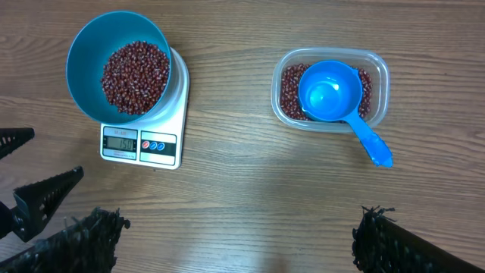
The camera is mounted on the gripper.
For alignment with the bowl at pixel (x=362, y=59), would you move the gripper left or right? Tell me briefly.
Confirmed: right.
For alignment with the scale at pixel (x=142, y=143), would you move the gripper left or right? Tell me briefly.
Confirmed: left.
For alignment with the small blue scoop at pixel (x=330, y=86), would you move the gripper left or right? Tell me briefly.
Confirmed: right.
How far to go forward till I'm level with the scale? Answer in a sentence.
The scale is 31.7 cm ahead.
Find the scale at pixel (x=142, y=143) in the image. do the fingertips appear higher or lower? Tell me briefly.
In the image, the fingertips appear lower than the scale at pixel (x=142, y=143).
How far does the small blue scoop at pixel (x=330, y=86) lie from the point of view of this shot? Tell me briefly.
38.9 cm.
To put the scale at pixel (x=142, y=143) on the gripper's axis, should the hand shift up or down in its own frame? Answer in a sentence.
Move down.
